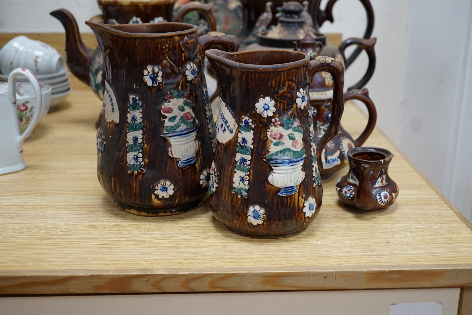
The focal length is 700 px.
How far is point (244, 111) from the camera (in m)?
0.796
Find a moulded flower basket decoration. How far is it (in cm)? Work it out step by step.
Location: (286, 155)
Endpoints: (286, 117), (286, 195)
Span in pixels = 195 - 117 = 78 px
Real span ≈ 9.0 cm
Distance = focal length * real span / span in pixels = 700 * 9.0 / 78 = 80.8 cm
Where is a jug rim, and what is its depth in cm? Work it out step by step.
Location: (143, 35)
Endpoints: (85, 23), (196, 30)
Span in pixels = sqrt((196 - 85)^2 + (30 - 23)^2) = 111 px
Real span ≈ 13.1 cm
Distance = focal length * real span / span in pixels = 700 * 13.1 / 111 = 82.6 cm
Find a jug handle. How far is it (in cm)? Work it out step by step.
Location: (336, 95)
Endpoints: (321, 166), (329, 56)
Span in pixels = sqrt((329 - 321)^2 + (166 - 56)^2) = 110 px
Real span ≈ 13.2 cm
Distance = focal length * real span / span in pixels = 700 * 13.2 / 110 = 84.0 cm
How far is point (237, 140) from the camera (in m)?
0.809
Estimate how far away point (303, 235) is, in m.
0.858
